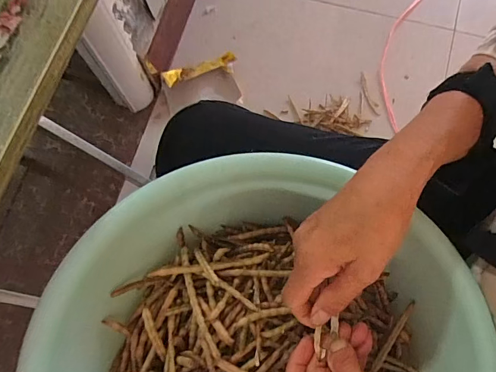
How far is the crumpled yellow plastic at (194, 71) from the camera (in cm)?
86.3
